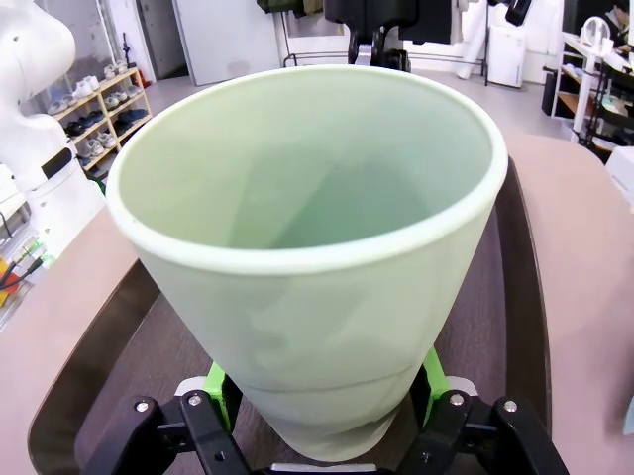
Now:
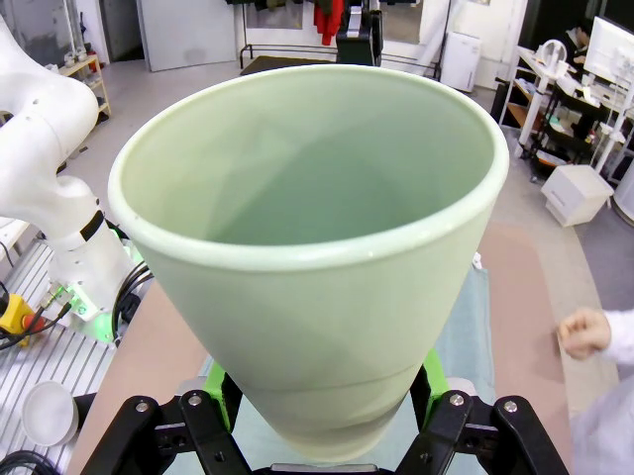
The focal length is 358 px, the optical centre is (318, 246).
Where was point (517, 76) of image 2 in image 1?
[564, 62]
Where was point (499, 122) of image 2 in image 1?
[551, 113]
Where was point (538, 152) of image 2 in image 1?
[594, 139]
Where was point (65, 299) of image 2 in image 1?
[38, 254]
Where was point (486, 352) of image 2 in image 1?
[549, 281]
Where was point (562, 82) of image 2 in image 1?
[609, 59]
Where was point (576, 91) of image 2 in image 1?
[624, 68]
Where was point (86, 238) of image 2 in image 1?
[49, 175]
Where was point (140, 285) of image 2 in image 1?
hidden
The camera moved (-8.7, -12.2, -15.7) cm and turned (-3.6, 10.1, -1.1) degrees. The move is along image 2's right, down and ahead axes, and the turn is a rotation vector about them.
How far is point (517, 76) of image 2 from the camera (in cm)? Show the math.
In image 1: (564, 62)
Lens distortion: too large to triangulate
Depth by eye ≈ 243.0 cm
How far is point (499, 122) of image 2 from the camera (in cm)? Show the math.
In image 1: (551, 113)
Lens distortion: too large to triangulate
Depth by eye ≈ 273.0 cm
